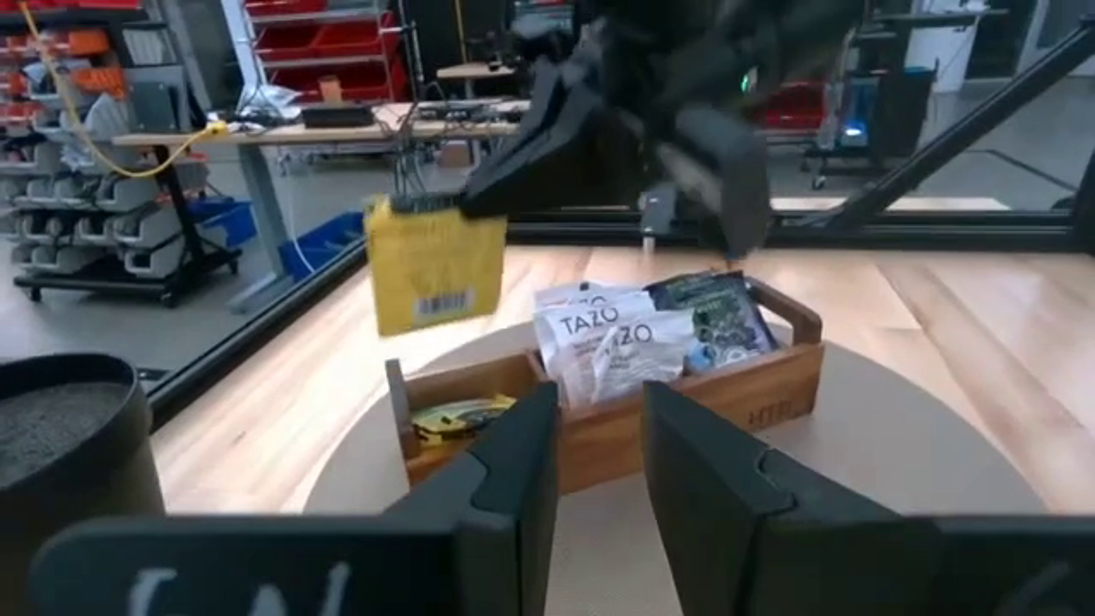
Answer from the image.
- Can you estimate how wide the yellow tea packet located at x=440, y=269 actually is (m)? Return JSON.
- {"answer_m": 0.063}
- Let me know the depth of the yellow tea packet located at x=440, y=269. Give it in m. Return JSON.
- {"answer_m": 0.257}
